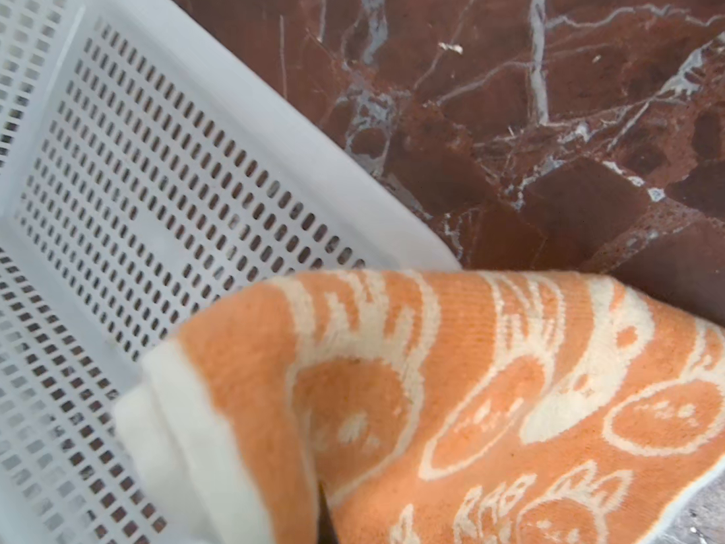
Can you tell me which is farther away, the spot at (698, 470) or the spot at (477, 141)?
spot at (477, 141)

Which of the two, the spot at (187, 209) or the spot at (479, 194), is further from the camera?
spot at (187, 209)

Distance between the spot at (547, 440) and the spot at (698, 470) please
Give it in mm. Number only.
75

